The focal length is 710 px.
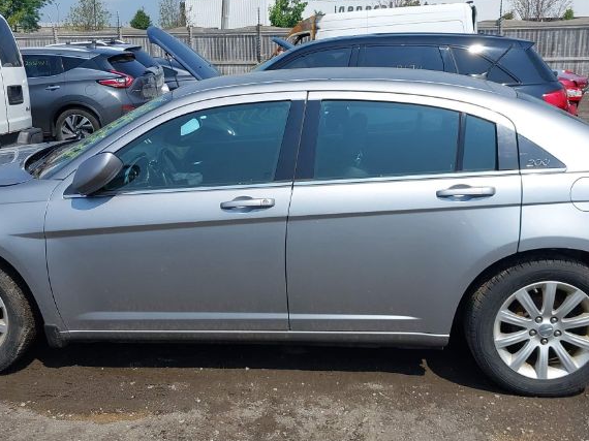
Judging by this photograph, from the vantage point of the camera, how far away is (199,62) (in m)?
6.54

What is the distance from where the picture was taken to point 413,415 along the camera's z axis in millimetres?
3615

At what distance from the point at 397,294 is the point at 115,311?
150cm

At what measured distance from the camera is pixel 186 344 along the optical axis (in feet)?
13.7

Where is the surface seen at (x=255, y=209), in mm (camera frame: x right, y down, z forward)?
(-197, -58, 3577)

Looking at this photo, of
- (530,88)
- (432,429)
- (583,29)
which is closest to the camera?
(432,429)

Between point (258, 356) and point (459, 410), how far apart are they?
4.02 feet

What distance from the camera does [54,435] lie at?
3.43m

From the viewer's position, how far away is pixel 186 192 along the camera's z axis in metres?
3.66

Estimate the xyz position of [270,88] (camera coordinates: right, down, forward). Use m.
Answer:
(-0.13, -0.71, 3.80)

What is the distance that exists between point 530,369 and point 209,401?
1.68 meters

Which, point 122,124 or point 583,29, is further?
point 583,29

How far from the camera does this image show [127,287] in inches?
147

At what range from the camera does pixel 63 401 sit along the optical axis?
3751 millimetres

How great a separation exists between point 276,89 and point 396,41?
4.34 metres

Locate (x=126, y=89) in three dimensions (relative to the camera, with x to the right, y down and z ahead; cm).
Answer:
(-250, -196, 1045)

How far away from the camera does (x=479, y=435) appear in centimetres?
345

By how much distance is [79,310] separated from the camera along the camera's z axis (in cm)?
379

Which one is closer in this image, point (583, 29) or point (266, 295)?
point (266, 295)

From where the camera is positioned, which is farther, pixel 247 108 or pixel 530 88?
pixel 530 88

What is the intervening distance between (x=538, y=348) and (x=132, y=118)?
98.6 inches

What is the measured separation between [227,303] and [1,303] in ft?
4.12

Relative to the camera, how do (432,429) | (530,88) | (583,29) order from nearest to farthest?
(432,429), (530,88), (583,29)
